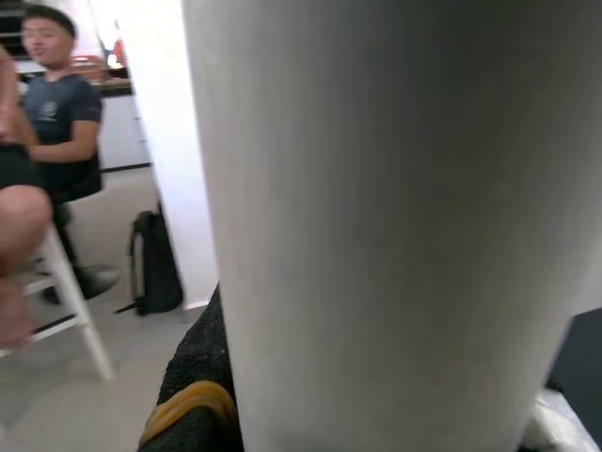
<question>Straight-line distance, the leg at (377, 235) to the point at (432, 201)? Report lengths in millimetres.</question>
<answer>8 mm</answer>
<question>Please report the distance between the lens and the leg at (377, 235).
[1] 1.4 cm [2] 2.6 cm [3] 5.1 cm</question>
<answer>3</answer>
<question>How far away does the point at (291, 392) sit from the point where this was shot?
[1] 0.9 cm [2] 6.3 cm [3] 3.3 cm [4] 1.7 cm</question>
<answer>2</answer>
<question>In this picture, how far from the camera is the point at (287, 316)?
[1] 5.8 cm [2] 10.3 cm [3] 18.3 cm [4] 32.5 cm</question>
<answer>1</answer>
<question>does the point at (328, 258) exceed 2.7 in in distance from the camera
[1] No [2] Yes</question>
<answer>1</answer>
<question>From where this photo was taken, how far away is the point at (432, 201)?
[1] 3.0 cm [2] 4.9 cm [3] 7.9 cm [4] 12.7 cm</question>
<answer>2</answer>
